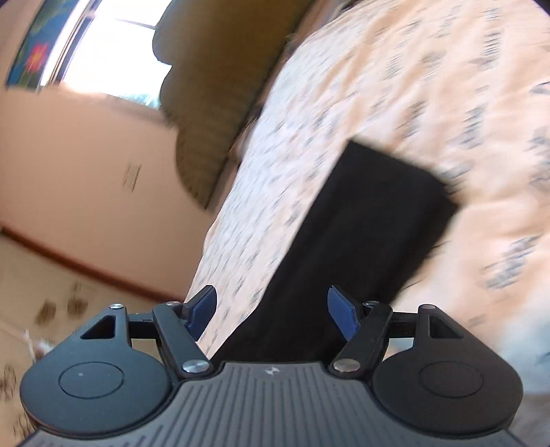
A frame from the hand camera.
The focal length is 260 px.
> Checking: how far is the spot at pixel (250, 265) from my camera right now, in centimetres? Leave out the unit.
42.3
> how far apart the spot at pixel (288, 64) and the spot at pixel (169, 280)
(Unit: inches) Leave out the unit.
64.1
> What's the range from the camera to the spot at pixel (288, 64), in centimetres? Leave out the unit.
70.6
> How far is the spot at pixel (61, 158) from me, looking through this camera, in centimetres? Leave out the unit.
123.4
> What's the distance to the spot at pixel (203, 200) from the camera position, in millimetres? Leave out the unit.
1544
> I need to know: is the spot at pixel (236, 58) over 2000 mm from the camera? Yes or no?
No
